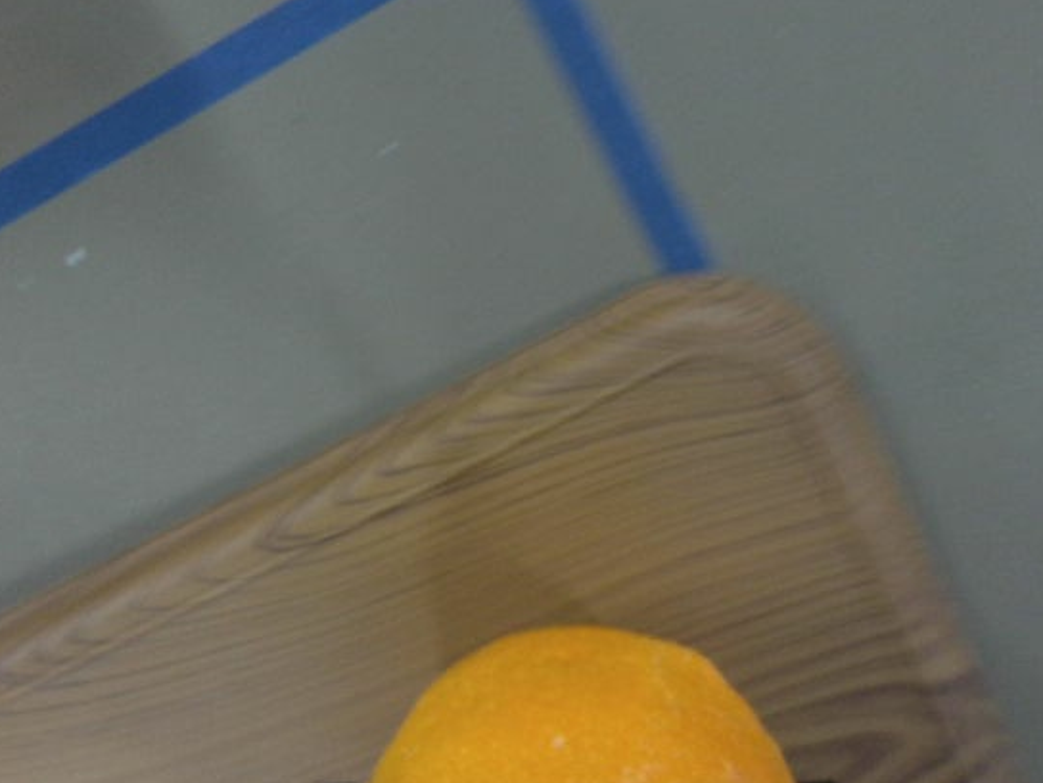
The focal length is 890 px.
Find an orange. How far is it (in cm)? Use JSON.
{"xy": [556, 709], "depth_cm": 13.9}
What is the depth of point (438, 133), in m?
0.182
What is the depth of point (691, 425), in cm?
17.5
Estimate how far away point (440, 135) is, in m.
0.182
